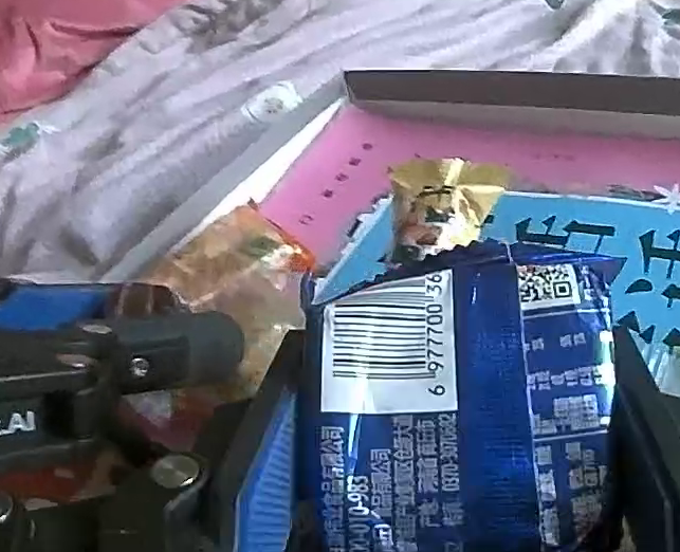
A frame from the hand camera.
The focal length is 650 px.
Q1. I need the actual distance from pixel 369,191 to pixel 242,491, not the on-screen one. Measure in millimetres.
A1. 229mm

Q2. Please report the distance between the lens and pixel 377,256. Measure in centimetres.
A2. 26.2cm

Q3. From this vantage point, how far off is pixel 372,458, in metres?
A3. 0.098m

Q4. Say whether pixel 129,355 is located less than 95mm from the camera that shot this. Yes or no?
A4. no

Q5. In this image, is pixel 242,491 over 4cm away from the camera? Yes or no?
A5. yes

